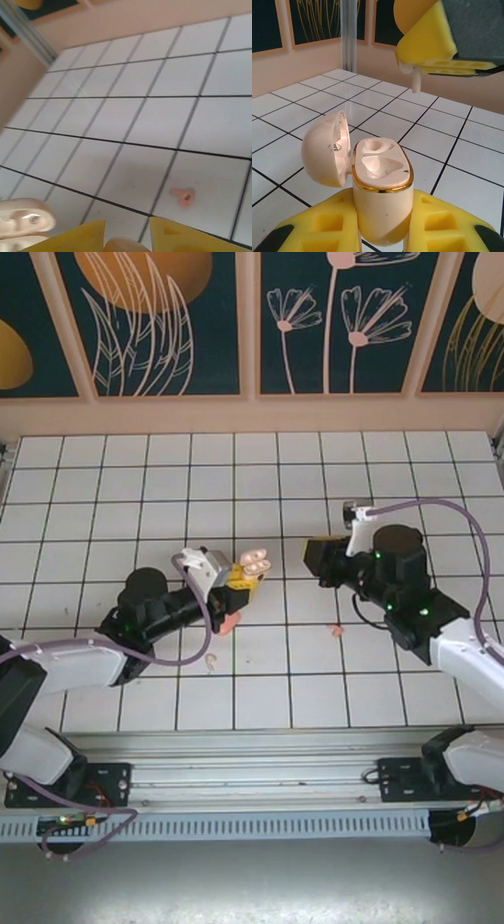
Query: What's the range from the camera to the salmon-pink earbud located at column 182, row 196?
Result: 318 millimetres
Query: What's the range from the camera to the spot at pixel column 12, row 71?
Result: 786 millimetres
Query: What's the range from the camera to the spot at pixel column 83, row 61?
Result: 703 millimetres
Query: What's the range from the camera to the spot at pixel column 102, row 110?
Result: 527 millimetres
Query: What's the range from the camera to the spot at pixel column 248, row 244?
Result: 263 millimetres
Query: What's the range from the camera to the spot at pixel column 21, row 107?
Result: 721 millimetres
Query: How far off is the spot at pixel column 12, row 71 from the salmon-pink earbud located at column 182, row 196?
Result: 665 millimetres
